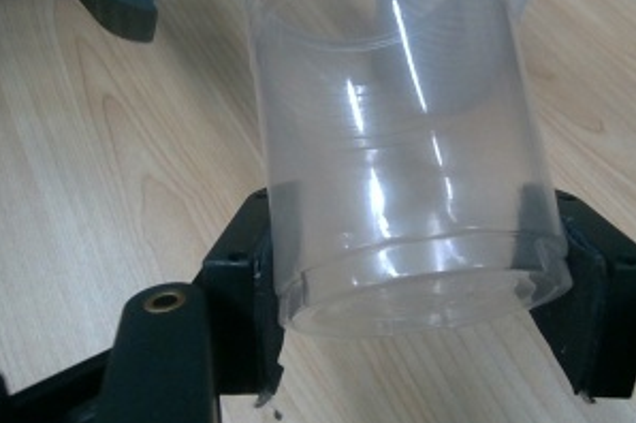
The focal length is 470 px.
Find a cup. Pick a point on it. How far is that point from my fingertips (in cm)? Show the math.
Where the fingertips would meet: pixel (398, 225), depth ≈ 11.2 cm
Cup: pixel (417, 233), depth ≈ 6.5 cm
Forward = object depth - fingertip depth = 6.5 - 11.2 = -4.7 cm
Right of the fingertips ≈ -0.1 cm
Down from the fingertips ≈ -0.1 cm
Straight-line distance = √(forward² + right² + down²) = √((-4.7)² + (-0.1)² + (-0.1)²) = 4.7 cm
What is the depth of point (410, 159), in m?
0.07
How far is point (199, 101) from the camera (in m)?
0.25
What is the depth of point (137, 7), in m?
0.11
